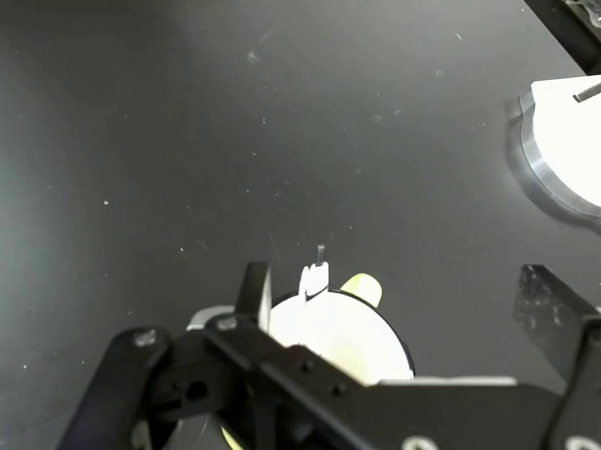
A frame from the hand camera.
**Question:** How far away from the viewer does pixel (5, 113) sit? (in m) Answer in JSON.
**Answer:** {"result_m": 0.320}

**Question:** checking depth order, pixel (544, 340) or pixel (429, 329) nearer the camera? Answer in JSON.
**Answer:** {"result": "pixel (544, 340)"}

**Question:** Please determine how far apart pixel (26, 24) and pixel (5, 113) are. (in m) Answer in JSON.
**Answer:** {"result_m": 0.085}

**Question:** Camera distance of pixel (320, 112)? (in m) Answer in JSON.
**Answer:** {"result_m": 0.415}

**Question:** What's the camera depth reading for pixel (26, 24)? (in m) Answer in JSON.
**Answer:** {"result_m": 0.357}

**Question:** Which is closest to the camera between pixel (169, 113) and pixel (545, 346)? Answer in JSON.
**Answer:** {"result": "pixel (545, 346)"}

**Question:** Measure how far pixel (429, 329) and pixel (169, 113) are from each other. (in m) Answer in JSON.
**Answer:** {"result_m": 0.264}

